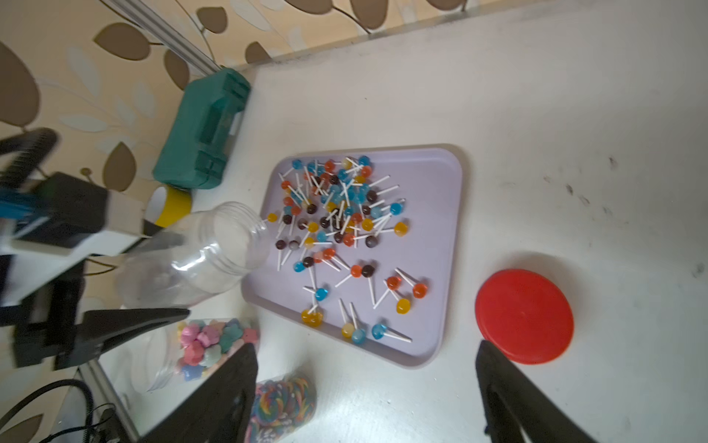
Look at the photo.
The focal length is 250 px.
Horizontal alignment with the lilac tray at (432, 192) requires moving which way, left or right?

Right

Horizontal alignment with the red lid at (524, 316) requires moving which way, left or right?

Right

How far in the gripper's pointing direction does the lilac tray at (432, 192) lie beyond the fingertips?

Roughly 0.203 metres

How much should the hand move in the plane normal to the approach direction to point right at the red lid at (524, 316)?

0.126 metres right, then 0.062 metres down

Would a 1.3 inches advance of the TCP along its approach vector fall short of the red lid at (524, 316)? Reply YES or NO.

YES

